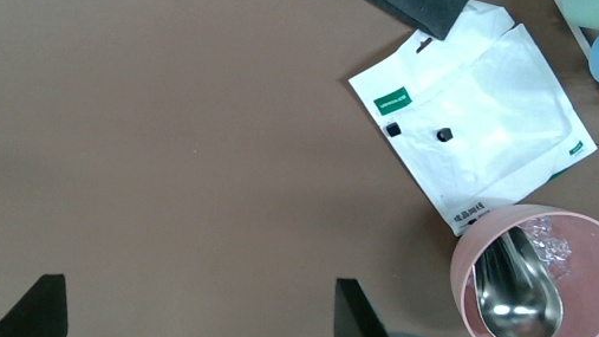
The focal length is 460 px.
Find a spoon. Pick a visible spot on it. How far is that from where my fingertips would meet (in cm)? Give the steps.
Where the fingertips would meet: at (204, 289), depth ≈ 16.4 cm
Spoon: at (516, 291), depth ≈ 54.9 cm
Ahead = object depth − fingertip depth = 54.9 − 16.4 = 38.5 cm
Right of the fingertips ≈ 35.3 cm
Down from the fingertips ≈ 14.5 cm
Straight-line distance = √(ahead² + right² + down²) = √(38.5² + 35.3² + 14.5²) = 54.2 cm
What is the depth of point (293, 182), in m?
0.586
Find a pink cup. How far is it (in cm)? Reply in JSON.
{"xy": [584, 286], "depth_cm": 56.8}
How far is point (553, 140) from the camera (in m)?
0.573
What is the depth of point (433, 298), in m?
0.629
